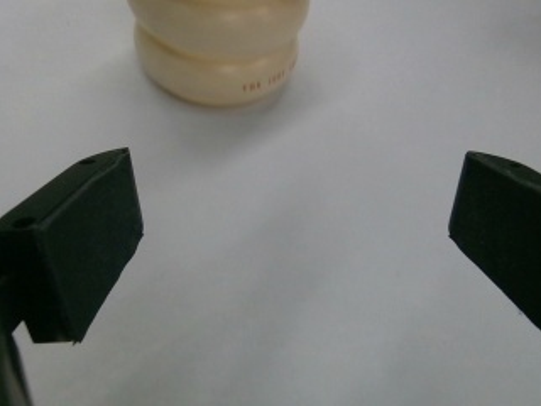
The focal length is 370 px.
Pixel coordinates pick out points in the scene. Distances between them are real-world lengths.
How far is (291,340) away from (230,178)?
9.1cm

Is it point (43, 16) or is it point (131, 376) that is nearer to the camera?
point (131, 376)

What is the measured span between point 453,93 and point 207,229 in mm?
214

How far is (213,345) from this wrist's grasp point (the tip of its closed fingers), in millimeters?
87

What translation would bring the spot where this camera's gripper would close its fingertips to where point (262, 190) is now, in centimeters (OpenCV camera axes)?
(-1.0, -0.2, 9.6)

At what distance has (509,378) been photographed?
16.7 centimetres

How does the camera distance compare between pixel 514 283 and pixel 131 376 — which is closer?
pixel 514 283

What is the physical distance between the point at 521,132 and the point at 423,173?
3.89 inches

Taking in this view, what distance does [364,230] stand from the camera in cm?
19.8

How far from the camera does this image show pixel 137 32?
0.206 metres

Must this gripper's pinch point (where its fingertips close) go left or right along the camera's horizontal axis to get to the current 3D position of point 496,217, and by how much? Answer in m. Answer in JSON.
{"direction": "right", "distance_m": 0.044}

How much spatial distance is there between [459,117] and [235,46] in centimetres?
17.1

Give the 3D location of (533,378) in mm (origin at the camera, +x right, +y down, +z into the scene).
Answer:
(123, 82, 169)

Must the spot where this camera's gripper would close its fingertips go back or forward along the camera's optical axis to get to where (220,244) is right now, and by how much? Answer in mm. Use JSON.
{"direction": "forward", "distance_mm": 74}

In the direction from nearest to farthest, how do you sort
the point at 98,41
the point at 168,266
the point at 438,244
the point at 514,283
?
the point at 514,283, the point at 168,266, the point at 438,244, the point at 98,41

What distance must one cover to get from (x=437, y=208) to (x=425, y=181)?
0.76 inches

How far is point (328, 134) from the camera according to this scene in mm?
233

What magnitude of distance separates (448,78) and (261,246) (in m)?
0.211

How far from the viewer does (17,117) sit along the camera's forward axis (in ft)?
0.669

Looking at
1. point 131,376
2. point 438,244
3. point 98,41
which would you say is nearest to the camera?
point 131,376

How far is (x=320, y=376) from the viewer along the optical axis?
0.511 feet

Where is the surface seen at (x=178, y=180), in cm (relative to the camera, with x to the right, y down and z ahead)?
(-5.0, -1.2, 19.9)

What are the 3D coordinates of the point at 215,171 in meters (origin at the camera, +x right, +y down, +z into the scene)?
(-0.031, -0.017, 0.205)

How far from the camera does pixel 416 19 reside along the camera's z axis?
1.059 feet

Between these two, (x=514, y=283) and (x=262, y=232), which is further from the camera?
(x=262, y=232)

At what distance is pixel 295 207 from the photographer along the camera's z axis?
200 millimetres

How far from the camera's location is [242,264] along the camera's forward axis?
0.584ft
